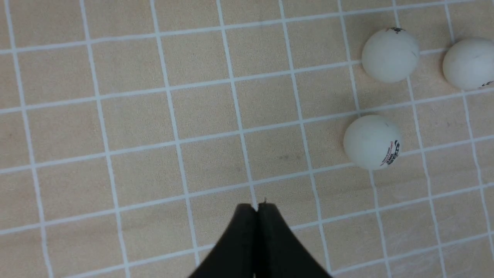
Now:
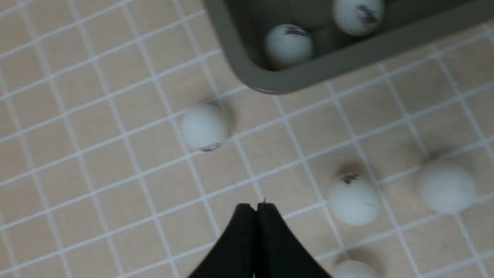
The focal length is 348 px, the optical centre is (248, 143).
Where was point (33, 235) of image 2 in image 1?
out of view
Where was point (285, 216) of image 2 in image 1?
[310, 67]
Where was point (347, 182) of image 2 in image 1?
[396, 30]
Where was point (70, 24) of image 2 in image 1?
out of view
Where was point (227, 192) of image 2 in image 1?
[253, 28]
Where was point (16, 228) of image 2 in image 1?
out of view
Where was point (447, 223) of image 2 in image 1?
[456, 106]
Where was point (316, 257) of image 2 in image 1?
[333, 115]
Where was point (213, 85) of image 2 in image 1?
out of view
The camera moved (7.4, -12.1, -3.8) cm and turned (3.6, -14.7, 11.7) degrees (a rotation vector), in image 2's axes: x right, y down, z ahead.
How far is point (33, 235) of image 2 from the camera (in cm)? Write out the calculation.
Same point in image 1: out of view, so can't triangulate
Depth by eye: about 32.1 cm
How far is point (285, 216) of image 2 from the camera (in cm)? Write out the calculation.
Same point in image 1: (310, 67)
Lens distortion: small
With the camera's turn undone = (310, 67) rotated by (-3.6, 14.7, -11.7) degrees = (390, 64)
Disparity in y = 64 - 216 = -152 px
Pixels from centre = 64 - 143 = -79 px
Depth = (focal length * move down - pixels from centre * move ahead) / disparity = (348 * (-12.1) - (-79) * (-3.8)) / (-152) = (-4210.8 - 300.2) / (-152) = -4511 / (-152) = 29.7 cm
